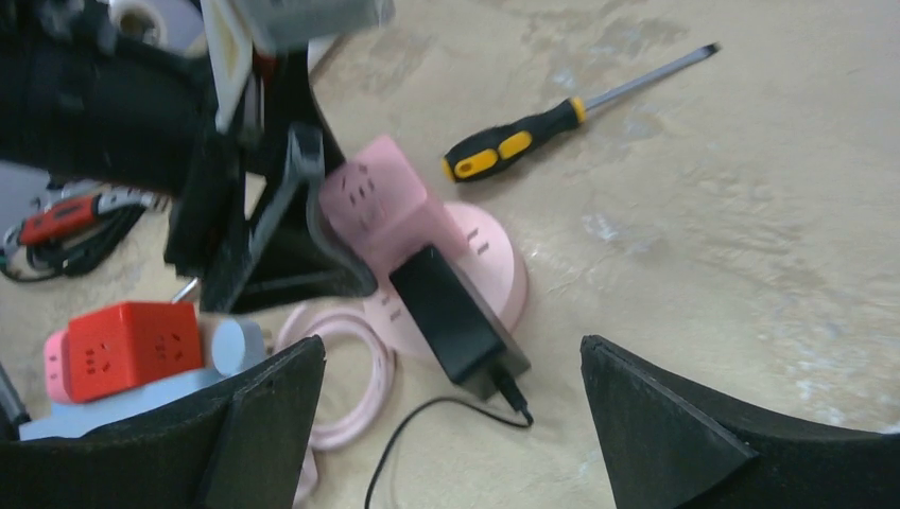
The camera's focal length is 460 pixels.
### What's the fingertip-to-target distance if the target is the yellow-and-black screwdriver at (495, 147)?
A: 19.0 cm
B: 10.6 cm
A

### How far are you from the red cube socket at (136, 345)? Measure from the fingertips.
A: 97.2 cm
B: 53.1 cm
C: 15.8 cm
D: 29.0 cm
D

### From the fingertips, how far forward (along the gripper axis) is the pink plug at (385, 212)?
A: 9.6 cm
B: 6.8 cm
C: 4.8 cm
A

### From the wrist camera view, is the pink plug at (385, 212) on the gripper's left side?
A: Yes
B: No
A

